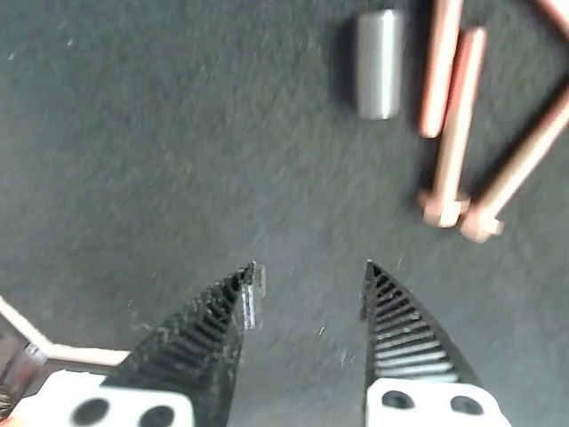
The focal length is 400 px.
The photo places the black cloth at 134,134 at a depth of 7 inches.
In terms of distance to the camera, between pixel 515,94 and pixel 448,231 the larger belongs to pixel 448,231.
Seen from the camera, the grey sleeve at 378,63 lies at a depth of 6 inches.
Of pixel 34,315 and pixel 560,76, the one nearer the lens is pixel 560,76.
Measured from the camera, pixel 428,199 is 7 inches away.
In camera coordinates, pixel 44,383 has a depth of 10 inches.
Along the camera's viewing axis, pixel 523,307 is 8 inches out.
